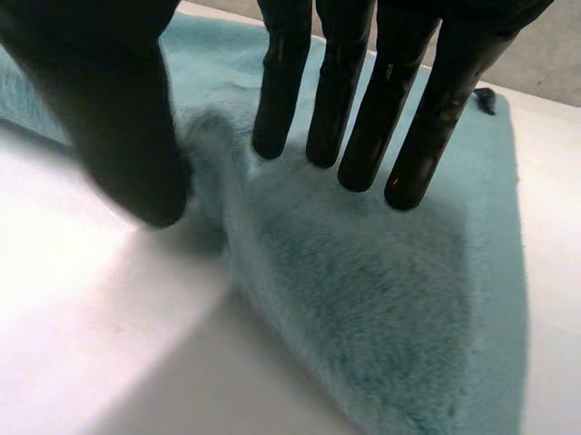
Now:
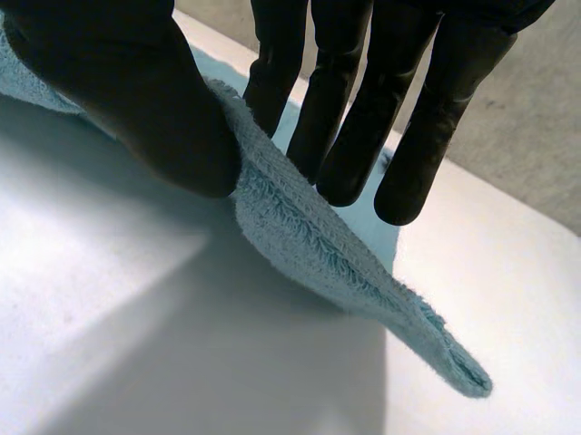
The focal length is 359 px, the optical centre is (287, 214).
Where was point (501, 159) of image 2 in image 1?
out of view
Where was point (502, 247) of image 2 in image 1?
out of view
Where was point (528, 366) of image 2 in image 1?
out of view
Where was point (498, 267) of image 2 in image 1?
out of view
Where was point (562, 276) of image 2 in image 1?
out of view
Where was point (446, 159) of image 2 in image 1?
[538, 97]
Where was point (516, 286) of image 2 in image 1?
out of view
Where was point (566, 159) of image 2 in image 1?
out of view
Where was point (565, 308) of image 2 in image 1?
out of view
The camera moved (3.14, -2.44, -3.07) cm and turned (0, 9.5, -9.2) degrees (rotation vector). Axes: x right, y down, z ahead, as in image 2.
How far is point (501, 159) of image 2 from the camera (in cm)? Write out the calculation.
In image 1: out of view, so can't triangulate
Depth ≈ 58.3 cm
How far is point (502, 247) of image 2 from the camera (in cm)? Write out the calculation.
In image 1: out of view, so can't triangulate
Depth ≈ 44.3 cm
